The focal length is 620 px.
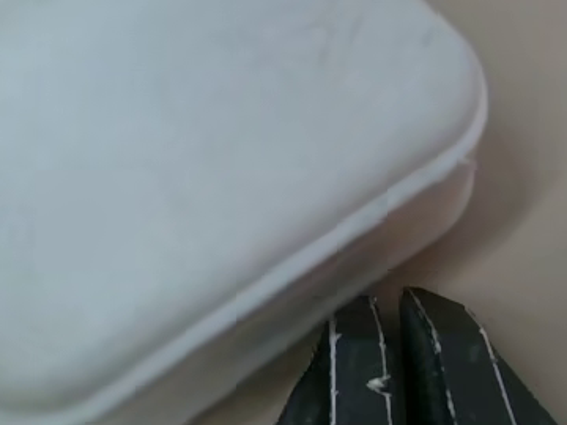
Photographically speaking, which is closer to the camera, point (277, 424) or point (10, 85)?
point (277, 424)

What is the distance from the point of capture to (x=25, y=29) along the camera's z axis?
0.329 ft

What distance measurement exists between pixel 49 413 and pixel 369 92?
0.057 meters

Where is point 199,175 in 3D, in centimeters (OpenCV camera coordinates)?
(-1.1, -0.5, 8.5)

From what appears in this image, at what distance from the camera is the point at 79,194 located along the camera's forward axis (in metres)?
0.087

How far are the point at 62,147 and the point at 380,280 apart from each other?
50 millimetres

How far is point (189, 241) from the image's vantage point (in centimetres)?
8.4

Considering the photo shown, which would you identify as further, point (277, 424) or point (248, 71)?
point (248, 71)

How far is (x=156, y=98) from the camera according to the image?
9.2 centimetres

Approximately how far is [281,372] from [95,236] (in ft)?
0.105

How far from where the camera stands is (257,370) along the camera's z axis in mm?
90

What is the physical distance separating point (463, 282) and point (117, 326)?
0.175 feet

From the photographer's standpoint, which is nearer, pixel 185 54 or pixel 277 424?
pixel 277 424

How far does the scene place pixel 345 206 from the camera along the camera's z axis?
0.258 ft

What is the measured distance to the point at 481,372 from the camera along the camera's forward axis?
68 mm

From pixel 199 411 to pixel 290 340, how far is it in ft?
0.056

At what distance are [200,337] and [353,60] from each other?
43 mm

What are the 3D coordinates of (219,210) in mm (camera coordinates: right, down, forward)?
(-8, 0, 83)

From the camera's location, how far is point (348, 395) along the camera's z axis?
0.215ft

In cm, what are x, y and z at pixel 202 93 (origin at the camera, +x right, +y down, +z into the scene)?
(-1.1, -1.7, 9.0)

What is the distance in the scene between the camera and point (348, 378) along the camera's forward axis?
0.068m
